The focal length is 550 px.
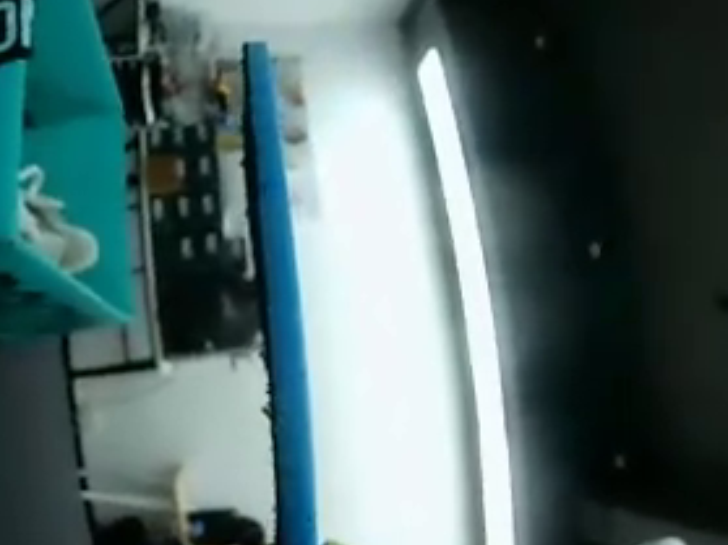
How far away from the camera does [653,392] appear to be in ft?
8.891

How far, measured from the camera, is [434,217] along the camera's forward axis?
3609 millimetres

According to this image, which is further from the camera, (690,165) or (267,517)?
(267,517)

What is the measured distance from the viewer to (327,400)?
3.156 metres

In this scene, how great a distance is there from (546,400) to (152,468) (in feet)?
7.705

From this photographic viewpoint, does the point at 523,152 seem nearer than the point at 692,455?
No

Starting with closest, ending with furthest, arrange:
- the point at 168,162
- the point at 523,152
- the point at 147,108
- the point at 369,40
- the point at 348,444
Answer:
the point at 147,108 < the point at 168,162 < the point at 348,444 < the point at 523,152 < the point at 369,40

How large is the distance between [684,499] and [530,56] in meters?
2.875

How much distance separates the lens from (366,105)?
3672 mm

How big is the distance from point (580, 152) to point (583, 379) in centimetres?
138.5

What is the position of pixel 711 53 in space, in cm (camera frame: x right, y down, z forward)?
(159.8, -104.2, 202.1)

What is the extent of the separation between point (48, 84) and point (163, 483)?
2783mm

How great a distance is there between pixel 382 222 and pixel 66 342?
80.79 inches

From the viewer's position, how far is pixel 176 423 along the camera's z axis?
2.892 m

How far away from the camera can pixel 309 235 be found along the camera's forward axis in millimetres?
3331

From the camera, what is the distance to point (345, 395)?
3192 millimetres

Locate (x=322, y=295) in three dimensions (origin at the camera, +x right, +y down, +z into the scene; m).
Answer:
(-0.247, 0.139, 3.276)

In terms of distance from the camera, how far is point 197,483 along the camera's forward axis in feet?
9.366

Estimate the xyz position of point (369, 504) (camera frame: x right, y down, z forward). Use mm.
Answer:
(49, 1382, 3096)

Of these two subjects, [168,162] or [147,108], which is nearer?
[147,108]

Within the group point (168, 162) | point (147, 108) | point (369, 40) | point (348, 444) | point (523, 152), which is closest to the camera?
point (147, 108)

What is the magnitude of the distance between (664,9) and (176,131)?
2655 mm

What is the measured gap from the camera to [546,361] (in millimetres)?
3184
